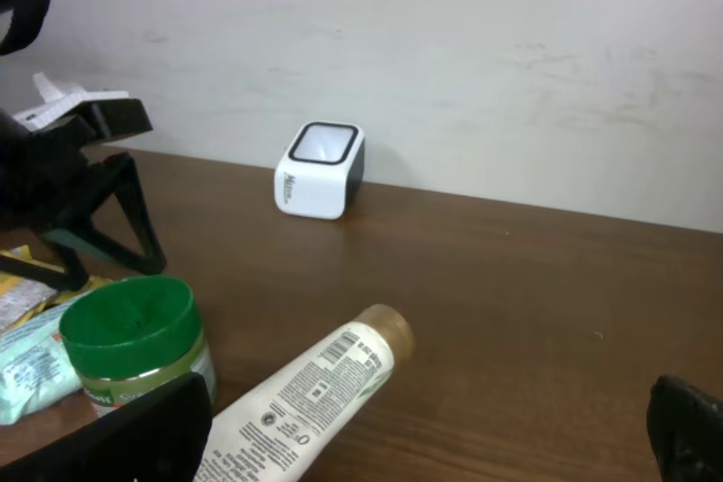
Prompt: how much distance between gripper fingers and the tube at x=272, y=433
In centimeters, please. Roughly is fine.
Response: about 18 centimeters

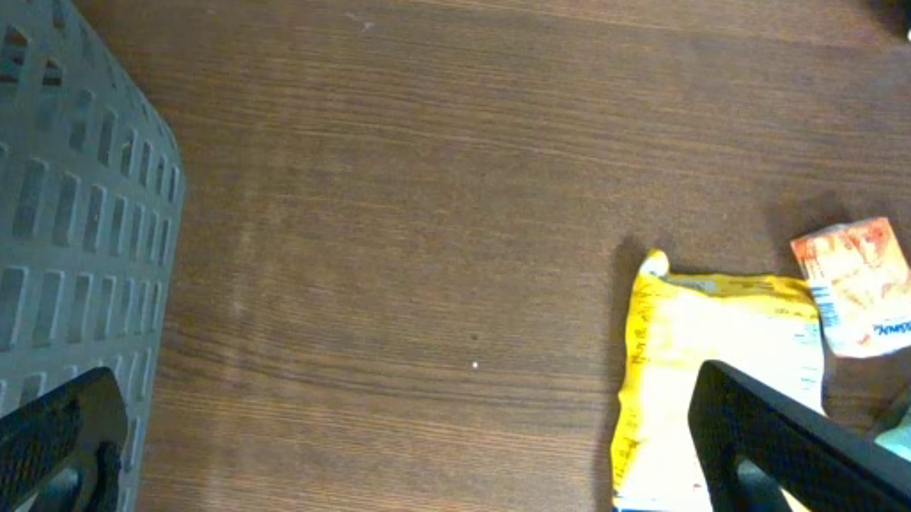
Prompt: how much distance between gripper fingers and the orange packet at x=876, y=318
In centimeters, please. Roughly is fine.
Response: about 37 centimeters

